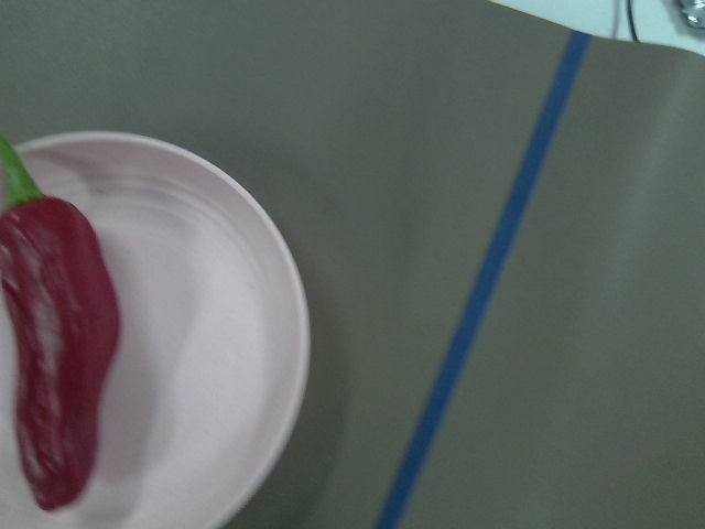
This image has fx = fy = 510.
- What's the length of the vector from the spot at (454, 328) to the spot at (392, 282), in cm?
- 4 centimetres.
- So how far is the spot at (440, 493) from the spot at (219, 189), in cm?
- 17 centimetres.
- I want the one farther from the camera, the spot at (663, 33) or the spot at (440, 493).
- The spot at (663, 33).
